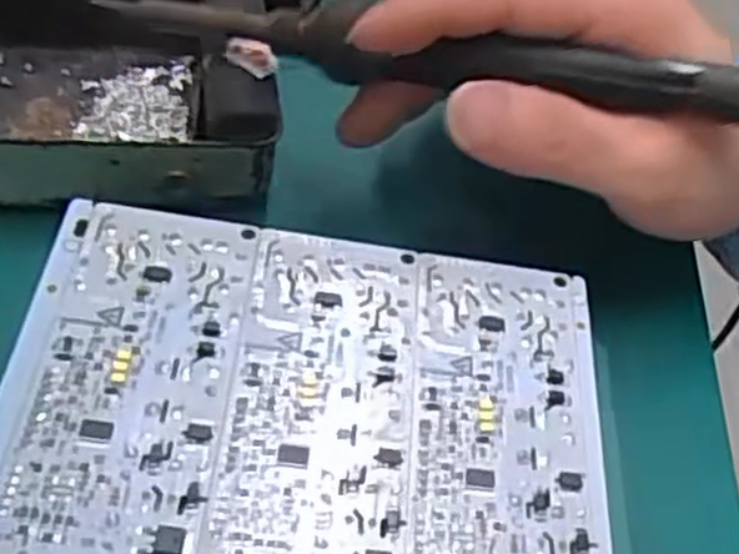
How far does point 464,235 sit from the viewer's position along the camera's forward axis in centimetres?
31.5

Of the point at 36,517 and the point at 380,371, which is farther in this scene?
the point at 380,371

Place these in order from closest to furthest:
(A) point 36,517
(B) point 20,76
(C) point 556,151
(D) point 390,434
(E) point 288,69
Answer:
(A) point 36,517
(D) point 390,434
(C) point 556,151
(E) point 288,69
(B) point 20,76

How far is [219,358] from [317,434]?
0.099ft

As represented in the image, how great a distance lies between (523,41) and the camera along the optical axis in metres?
0.25

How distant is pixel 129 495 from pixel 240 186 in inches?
4.33

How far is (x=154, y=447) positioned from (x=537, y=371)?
3.68 inches

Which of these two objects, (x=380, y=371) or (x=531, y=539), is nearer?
(x=531, y=539)

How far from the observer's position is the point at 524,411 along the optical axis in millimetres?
223

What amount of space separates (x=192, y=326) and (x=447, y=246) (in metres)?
0.12

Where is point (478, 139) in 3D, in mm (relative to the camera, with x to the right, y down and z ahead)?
(28, -35, 241)

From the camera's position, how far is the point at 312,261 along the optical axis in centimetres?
24.3

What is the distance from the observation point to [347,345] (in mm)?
228

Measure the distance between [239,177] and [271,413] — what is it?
0.09 meters

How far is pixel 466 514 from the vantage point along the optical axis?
0.20 metres

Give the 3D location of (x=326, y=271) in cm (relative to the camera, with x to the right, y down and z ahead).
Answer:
(-1.1, -0.1, 24.2)

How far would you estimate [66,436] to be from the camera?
201mm

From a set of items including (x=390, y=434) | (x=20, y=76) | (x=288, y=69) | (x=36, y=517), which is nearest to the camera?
(x=36, y=517)

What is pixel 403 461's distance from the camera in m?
0.21

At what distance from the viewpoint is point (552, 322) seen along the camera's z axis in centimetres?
24.3

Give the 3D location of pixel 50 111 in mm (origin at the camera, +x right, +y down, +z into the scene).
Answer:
(-99, -51, 301)

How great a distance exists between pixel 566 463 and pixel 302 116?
0.13 m

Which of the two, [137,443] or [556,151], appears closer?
[137,443]
